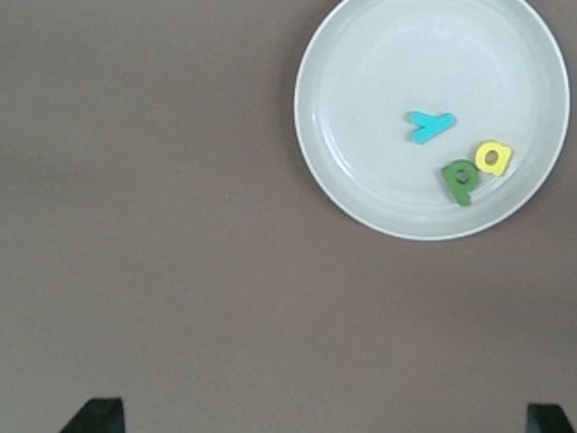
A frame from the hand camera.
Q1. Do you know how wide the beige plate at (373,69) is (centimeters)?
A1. about 20.0 cm

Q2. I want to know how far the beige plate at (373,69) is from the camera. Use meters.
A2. about 0.503 m

